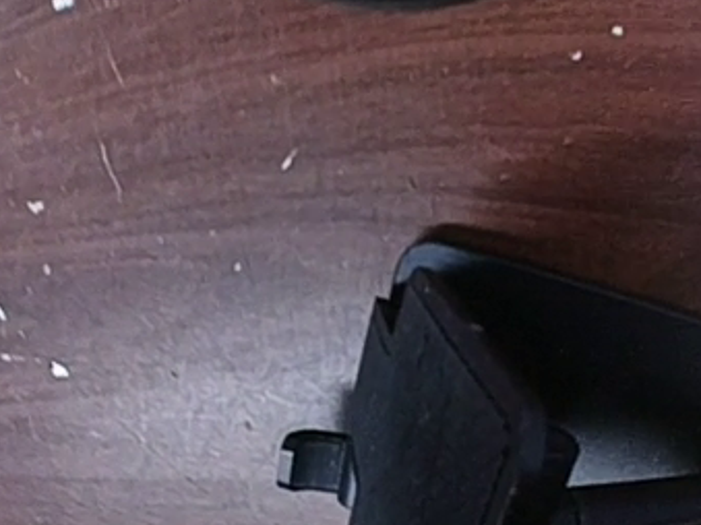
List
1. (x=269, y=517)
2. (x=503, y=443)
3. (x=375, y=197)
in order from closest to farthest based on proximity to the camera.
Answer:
(x=503, y=443) → (x=375, y=197) → (x=269, y=517)

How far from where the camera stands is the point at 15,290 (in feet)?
0.716

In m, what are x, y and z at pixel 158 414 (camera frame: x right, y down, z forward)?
(-0.059, 0.045, 0.206)

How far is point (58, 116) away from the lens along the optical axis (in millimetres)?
204

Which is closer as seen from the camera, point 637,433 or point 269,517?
point 637,433

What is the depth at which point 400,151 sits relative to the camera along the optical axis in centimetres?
17.3

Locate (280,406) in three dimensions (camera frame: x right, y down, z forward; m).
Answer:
(-0.020, 0.040, 0.193)

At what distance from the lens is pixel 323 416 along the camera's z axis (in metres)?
0.189

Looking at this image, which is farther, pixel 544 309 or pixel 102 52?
pixel 102 52

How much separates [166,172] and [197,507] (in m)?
0.102

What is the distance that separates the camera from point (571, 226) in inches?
6.39

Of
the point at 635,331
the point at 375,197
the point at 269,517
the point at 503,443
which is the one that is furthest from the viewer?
the point at 269,517

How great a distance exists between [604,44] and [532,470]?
119 mm

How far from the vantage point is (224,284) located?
0.633 ft

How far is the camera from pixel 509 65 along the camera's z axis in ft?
0.531

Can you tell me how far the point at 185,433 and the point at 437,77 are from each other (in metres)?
0.125

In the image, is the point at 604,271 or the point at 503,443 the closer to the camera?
the point at 503,443

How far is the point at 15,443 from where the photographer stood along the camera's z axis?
9.03 inches

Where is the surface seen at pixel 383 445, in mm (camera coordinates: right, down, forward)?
(6, 34, 128)

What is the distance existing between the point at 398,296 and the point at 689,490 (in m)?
0.085

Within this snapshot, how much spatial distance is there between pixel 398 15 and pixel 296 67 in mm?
29

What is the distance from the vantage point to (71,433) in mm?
219

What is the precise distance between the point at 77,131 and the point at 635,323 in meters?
0.167
